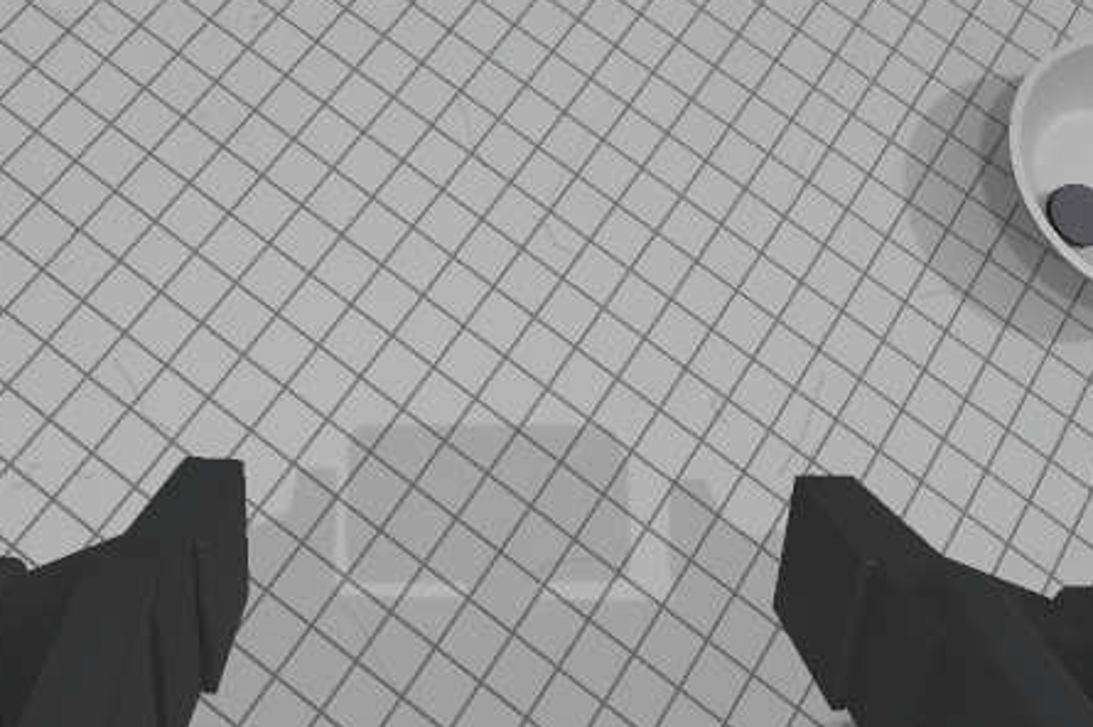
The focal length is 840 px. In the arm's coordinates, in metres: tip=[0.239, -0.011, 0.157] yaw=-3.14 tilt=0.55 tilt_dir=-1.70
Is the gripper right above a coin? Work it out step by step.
Coin: at (1079, 214)
Going straight down, the gripper lands at: (447, 516)
Error right in the image ≈ 0.173 m
Error up in the image ≈ 0.086 m
Image right, in the arm's axes = (cos(yaw), sin(yaw)) = (cos(-3.14), sin(-3.14)) = (-1.000, -0.002)
Image up, in the arm's axes = (-sin(yaw), cos(yaw)) = (0.002, -1.000)
Move = error right × image right + error up × image up = 0.173 × (-1.000, -0.002) + 0.086 × (0.002, -1.000) = (-0.173, -0.086) m
Goal = tip + move = (0.239, -0.011) + (-0.173, -0.086) = (0.066, -0.097) m
Length of the move = √((-0.173)² + (-0.086)²) = 0.193 m
Lined up (within 0.02 m)? 0.193 ≥ 0.02, so no
